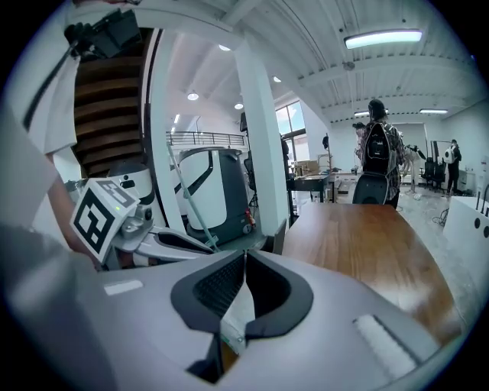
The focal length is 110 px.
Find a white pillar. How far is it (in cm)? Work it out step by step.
Pixel: (264, 145)
Opposite edges: (249, 139), (279, 134)
Size in pixels = √((279 - 249)² + (139 - 134)²) = 30 px
Actual size ≈ 28.7 cm
Distance = focal length · actual size / size in pixels = 110 · 28.7 / 30 = 105.2 cm
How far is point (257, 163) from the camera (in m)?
1.084
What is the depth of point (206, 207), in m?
1.079
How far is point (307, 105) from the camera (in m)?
2.362
